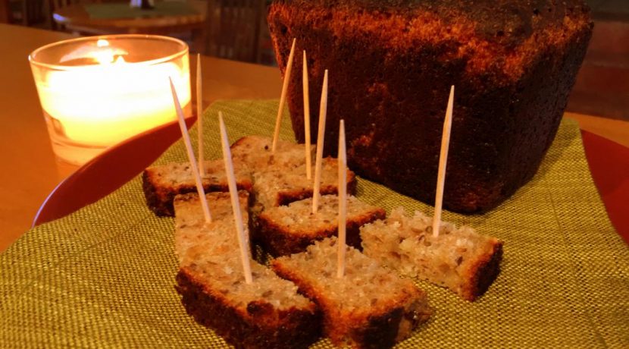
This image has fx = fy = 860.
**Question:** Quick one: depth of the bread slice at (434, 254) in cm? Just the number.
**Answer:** 29.0

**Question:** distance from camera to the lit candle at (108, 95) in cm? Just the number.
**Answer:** 37.8

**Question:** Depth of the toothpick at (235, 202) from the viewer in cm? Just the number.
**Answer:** 27.2

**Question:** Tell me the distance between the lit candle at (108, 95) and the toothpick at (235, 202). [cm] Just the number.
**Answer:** 13.2

